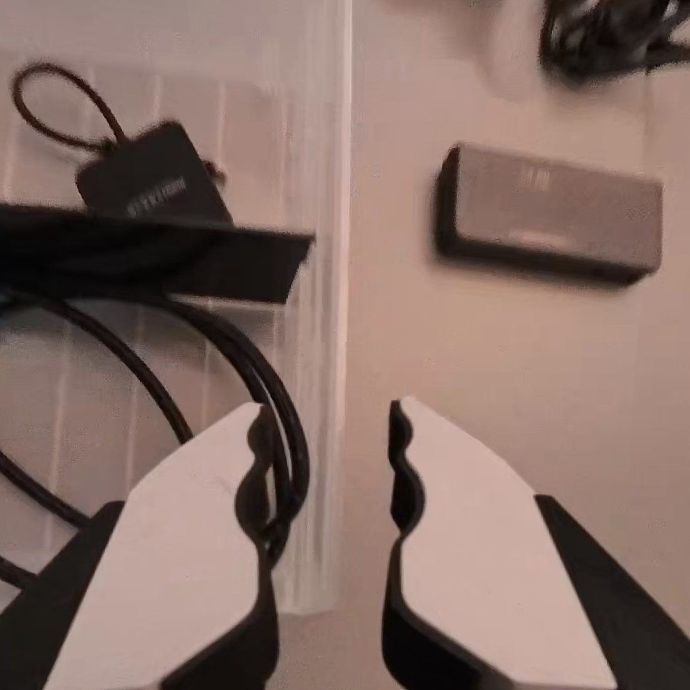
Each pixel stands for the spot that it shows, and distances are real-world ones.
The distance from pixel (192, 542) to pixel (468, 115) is 0.324 meters.
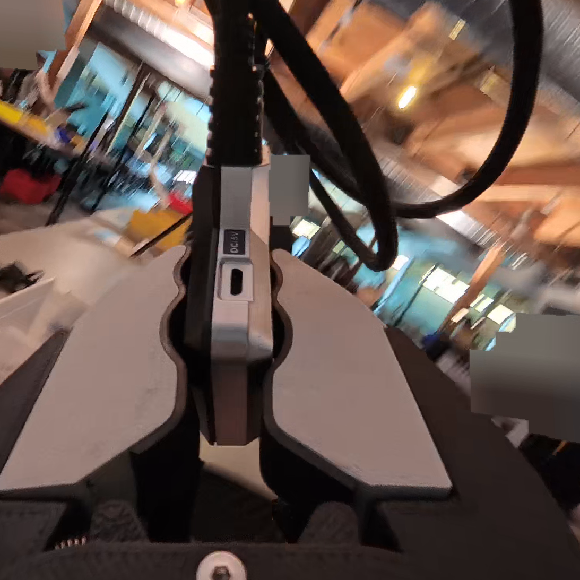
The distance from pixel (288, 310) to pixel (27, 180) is 4.933 meters.
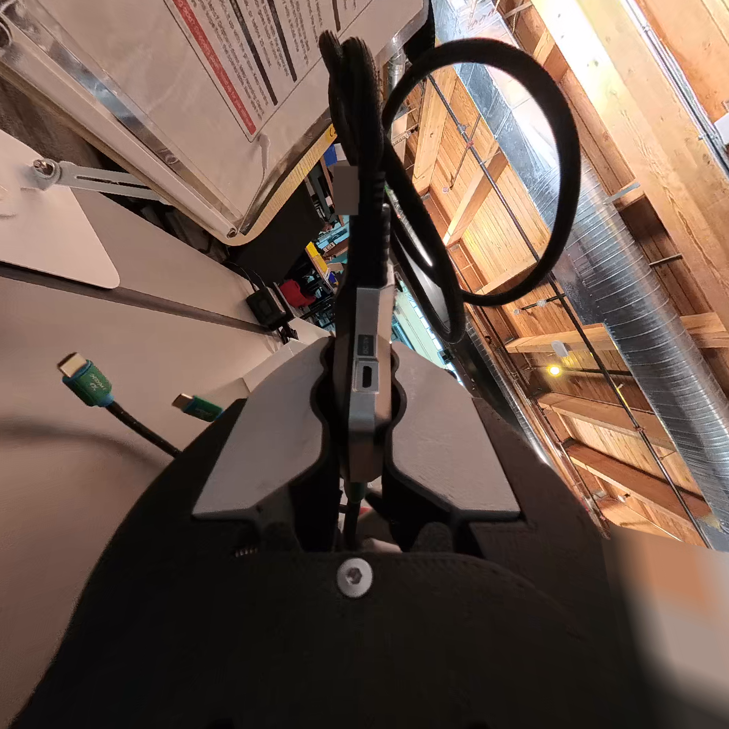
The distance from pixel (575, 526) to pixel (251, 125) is 0.343 meters.
